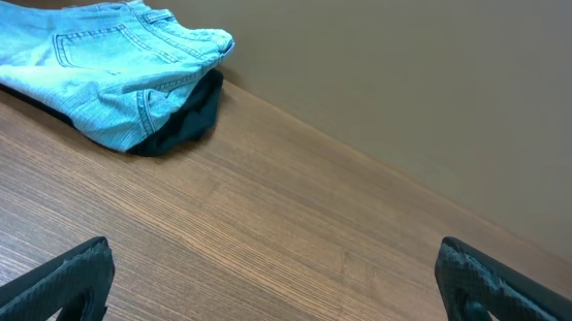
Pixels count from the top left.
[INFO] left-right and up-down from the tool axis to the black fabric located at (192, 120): 0.107 metres left and 0.096 metres down
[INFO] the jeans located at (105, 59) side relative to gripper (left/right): left
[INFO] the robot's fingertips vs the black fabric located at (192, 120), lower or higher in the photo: lower
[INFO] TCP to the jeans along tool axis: 0.367 metres
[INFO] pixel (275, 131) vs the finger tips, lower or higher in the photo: higher
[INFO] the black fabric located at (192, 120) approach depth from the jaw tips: 0.317 metres
